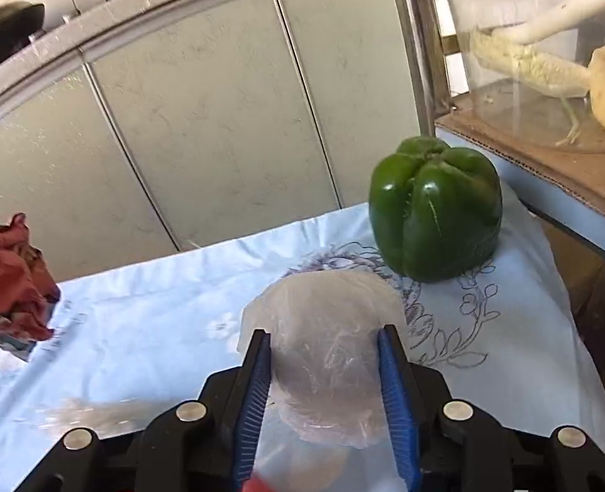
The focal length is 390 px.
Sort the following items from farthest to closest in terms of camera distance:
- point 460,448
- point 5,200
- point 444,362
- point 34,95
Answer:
1. point 5,200
2. point 34,95
3. point 444,362
4. point 460,448

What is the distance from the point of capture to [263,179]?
2.789 feet

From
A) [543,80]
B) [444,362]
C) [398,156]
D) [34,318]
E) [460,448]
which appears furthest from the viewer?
[543,80]

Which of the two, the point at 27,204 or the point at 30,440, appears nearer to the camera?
the point at 30,440

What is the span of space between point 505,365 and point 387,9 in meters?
0.821

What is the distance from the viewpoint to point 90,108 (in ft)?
2.095

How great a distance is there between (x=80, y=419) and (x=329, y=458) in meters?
0.151

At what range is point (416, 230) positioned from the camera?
0.699 feet

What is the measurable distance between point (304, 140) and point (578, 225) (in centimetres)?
67.1

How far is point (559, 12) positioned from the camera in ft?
0.826

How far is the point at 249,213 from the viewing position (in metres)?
0.879

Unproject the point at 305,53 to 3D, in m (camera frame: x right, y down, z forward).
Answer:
(0.003, -0.401, 0.737)

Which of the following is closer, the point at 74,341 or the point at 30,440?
the point at 30,440

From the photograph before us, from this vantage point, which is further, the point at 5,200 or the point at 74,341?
the point at 5,200

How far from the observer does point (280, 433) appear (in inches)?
7.86

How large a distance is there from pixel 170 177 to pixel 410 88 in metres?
0.596

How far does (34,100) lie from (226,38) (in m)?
0.405

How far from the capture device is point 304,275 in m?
0.126

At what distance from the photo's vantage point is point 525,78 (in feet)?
0.988

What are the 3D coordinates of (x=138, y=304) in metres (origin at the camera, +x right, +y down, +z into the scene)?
(-0.146, 0.052, 0.320)

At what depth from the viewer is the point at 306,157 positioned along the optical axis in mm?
861

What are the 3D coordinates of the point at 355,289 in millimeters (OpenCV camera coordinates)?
(17, 14, 122)

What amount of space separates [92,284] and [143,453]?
34.6cm
